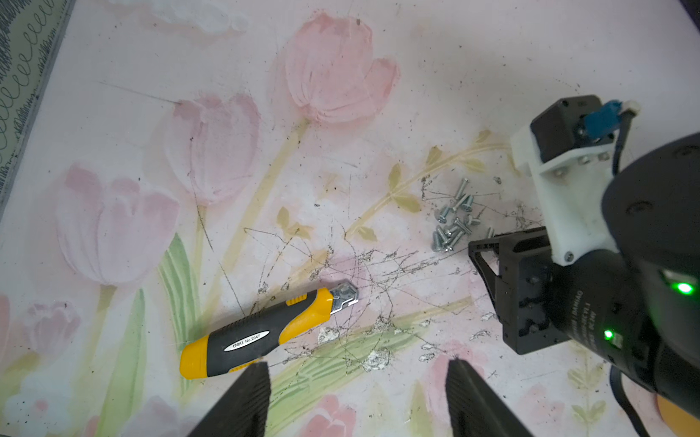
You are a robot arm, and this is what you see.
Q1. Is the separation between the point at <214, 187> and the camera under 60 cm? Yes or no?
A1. yes

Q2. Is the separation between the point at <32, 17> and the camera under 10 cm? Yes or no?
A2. no

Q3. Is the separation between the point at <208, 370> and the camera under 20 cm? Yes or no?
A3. no

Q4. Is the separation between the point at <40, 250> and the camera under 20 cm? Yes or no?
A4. no

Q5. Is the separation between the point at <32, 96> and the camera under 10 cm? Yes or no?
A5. no

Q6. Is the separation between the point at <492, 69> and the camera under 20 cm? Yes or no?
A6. no

